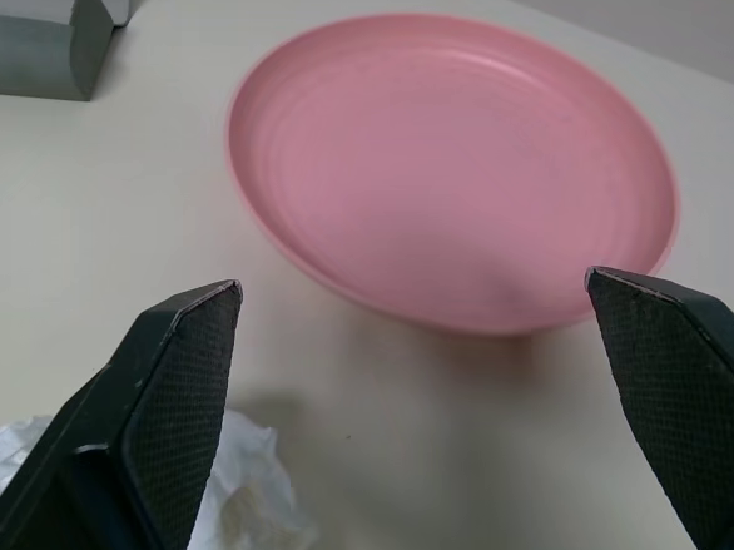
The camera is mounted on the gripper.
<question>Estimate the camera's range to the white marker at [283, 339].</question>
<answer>I can't find the white marker in this picture.</answer>
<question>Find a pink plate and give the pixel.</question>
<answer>[452, 167]</answer>
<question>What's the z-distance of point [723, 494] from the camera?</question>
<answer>The camera is 0.064 m from point [723, 494].</answer>
